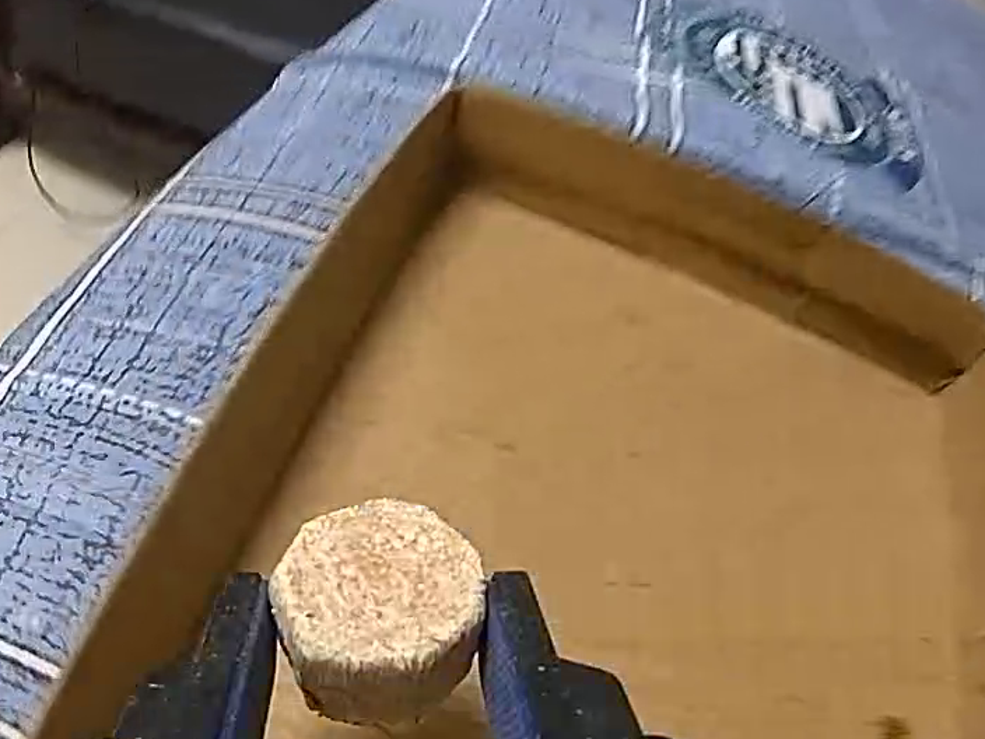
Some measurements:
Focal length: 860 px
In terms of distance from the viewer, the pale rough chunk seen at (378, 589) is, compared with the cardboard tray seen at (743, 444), closer.
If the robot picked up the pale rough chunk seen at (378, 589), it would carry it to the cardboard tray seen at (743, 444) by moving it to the right in the frame.
